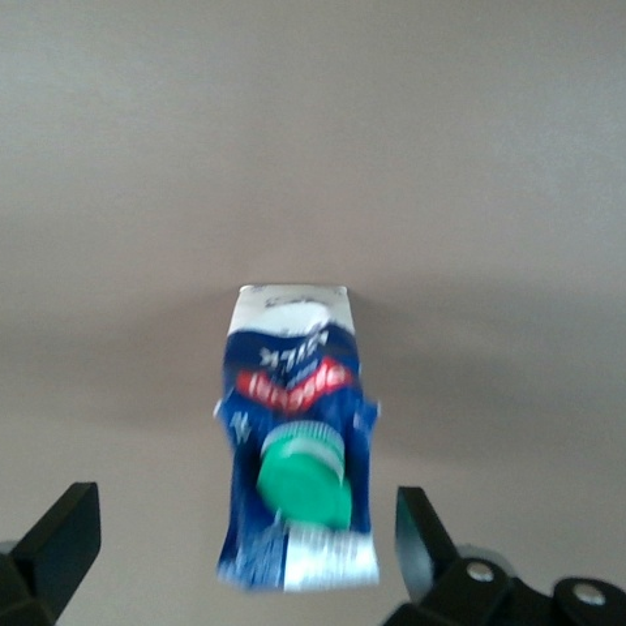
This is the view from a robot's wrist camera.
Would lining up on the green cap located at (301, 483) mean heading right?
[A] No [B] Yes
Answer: [B] Yes
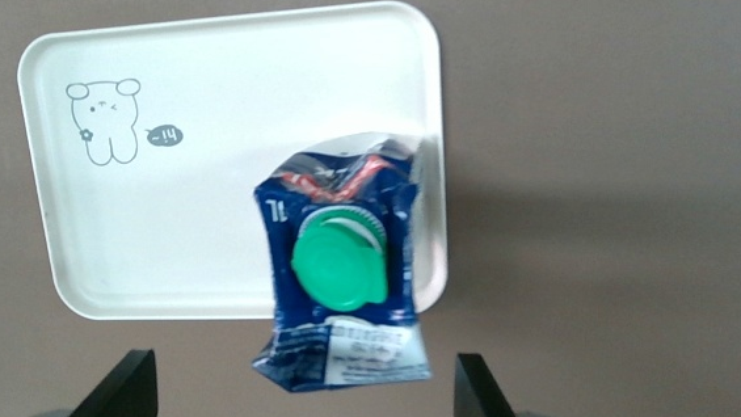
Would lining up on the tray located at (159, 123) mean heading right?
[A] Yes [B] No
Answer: [B] No
